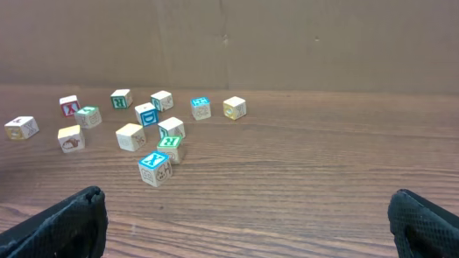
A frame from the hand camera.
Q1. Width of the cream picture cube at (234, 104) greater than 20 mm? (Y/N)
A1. Y

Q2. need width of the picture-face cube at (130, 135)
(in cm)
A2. 4.0

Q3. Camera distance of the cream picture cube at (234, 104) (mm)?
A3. 515

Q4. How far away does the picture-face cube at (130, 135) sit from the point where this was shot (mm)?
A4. 433

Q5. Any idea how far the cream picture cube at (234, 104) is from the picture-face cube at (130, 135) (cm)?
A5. 17.9

